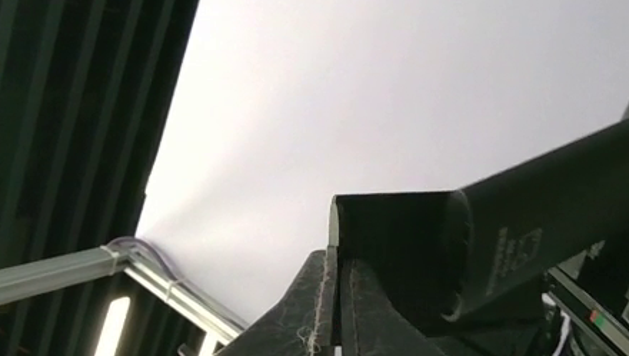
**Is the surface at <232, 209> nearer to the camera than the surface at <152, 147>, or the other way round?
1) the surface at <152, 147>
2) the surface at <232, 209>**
2

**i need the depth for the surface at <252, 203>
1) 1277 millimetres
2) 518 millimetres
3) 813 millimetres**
3

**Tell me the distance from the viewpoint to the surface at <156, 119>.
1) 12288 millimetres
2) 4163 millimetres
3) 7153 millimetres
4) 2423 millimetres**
4

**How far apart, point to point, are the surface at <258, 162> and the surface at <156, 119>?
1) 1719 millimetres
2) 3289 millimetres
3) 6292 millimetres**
1

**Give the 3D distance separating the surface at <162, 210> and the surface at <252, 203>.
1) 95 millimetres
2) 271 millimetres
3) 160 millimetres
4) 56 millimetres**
3

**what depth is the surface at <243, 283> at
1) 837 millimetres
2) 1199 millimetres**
1

